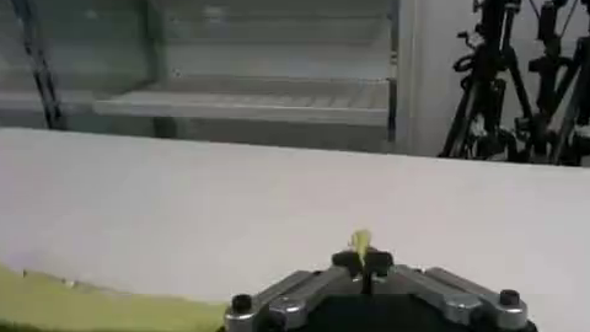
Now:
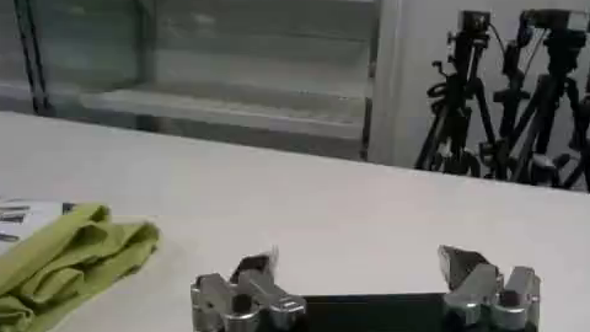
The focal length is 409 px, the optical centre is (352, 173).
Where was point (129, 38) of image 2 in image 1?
[137, 38]
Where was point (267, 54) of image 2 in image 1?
[280, 41]
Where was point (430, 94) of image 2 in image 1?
[457, 68]
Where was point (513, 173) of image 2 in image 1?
[553, 148]
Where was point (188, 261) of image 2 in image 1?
[208, 299]
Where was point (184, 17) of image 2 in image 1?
[191, 10]
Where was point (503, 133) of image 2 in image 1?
[541, 105]
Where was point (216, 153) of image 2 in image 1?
[234, 156]
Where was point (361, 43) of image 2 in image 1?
[379, 20]
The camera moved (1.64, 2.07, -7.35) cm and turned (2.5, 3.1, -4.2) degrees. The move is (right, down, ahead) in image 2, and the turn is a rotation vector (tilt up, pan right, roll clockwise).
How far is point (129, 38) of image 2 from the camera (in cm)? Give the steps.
Same point in image 1: (137, 38)
Lens distortion: small
Without the rotation = (137, 38) rotated by (-2.5, -3.1, 4.2) degrees = (121, 37)
Parallax in x = 121 - 129 = -8 px, too small to triangulate
Estimated depth ~ 145.1 cm
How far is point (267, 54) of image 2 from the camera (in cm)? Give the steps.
Same point in image 1: (280, 41)
Lens distortion: small
Without the rotation = (280, 41) rotated by (-2.5, -3.1, 4.2) degrees = (267, 53)
Parallax in y = 53 - 54 = -1 px, too small to triangulate
Estimated depth ~ 146.7 cm
